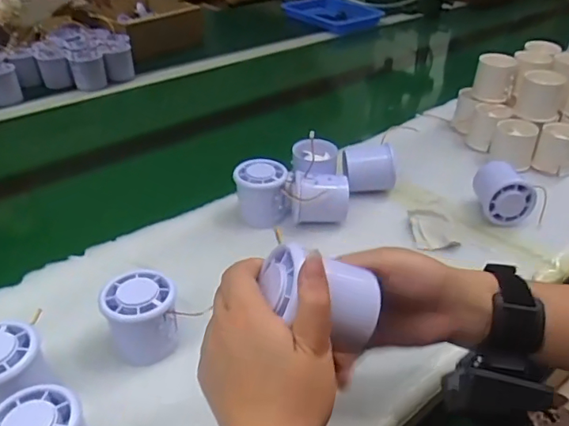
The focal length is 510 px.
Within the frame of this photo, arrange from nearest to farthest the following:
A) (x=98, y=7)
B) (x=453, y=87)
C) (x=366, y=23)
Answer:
1. (x=98, y=7)
2. (x=453, y=87)
3. (x=366, y=23)

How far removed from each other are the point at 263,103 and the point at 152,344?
669 millimetres

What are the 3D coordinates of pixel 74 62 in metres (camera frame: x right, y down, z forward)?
(-0.346, -0.247, 0.889)

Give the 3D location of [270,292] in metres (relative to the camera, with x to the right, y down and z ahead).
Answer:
(-0.007, 0.043, 0.273)

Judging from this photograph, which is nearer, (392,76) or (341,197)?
(341,197)

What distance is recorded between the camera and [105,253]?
52.6 cm

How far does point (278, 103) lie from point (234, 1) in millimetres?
790

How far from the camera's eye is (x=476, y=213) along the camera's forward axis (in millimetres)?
574

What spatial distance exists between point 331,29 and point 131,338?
0.992m

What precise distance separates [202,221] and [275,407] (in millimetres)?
351

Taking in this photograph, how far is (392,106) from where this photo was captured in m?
1.482

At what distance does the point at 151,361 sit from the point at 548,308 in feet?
0.990

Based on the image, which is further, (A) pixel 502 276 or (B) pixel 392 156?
(B) pixel 392 156

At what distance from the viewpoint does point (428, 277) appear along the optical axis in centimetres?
31.1

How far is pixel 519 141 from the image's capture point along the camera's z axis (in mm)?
656

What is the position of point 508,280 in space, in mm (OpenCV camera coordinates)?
(151, 45, 331)

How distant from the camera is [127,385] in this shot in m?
0.394

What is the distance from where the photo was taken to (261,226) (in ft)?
1.830

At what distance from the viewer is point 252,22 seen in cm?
128.0

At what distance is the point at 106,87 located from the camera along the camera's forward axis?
36.34 inches

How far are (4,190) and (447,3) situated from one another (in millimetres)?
1232

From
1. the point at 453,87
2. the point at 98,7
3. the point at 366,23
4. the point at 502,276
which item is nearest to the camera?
the point at 502,276
